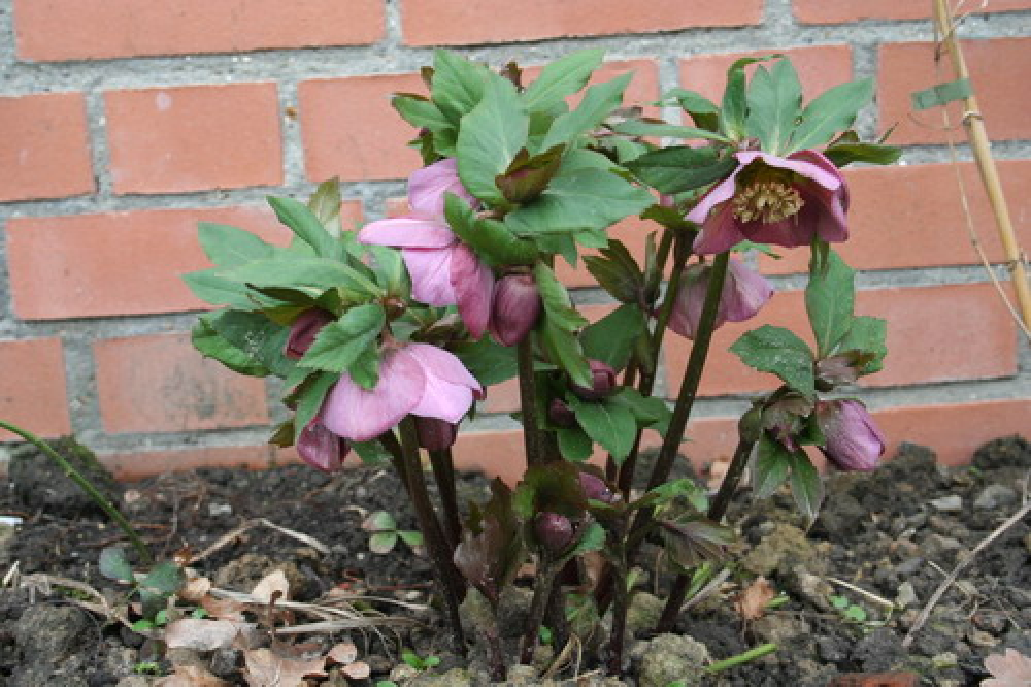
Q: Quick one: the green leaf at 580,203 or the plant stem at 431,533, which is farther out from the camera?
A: It's the plant stem.
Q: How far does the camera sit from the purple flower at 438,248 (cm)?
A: It's 67.1 centimeters away.
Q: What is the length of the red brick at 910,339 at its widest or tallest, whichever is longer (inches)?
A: 9.3 inches, roughly.
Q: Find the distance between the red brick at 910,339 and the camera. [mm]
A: I'd estimate 1104 millimeters.
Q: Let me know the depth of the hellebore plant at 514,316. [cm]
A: Maybe 67.7 centimeters.
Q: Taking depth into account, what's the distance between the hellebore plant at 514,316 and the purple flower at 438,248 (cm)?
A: Somewhere around 4.3 centimeters.
